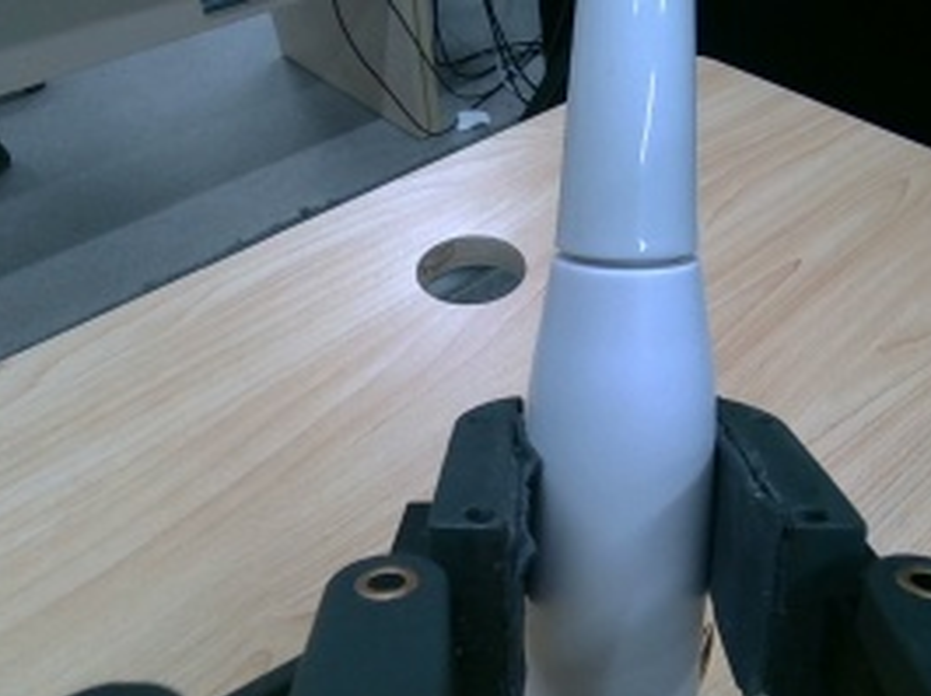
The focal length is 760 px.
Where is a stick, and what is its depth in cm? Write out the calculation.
Position in the image: (621, 463)
Endpoints: (529, 418), (711, 421)
Size in the image = sqrt((711 - 529)^2 + (421 - 418)^2) = 182 px
Actual size: about 2.2 cm
Distance = focal length * actual size / size in the image = 760 * 2.2 / 182 = 9.2 cm
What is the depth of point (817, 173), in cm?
38.8
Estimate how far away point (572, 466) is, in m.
0.090
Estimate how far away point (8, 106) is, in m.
1.616
